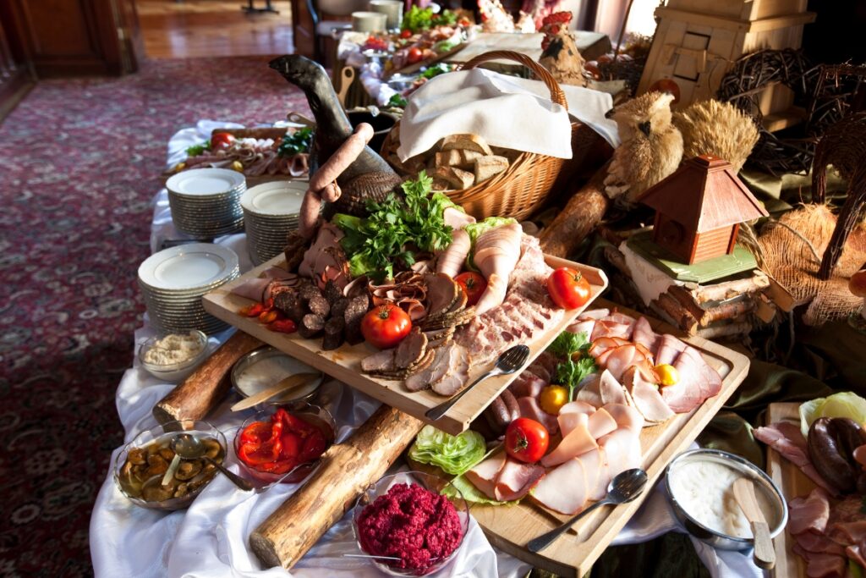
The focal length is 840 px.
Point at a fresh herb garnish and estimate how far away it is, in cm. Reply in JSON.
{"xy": [396, 229], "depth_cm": 125.5}
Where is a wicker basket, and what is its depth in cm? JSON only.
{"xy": [520, 172], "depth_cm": 146.5}
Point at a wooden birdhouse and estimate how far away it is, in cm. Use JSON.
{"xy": [700, 209], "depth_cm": 131.2}
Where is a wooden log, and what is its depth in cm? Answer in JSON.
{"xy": [332, 488], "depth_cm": 106.6}
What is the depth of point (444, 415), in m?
1.083
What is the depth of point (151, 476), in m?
1.117
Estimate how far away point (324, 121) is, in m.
1.265
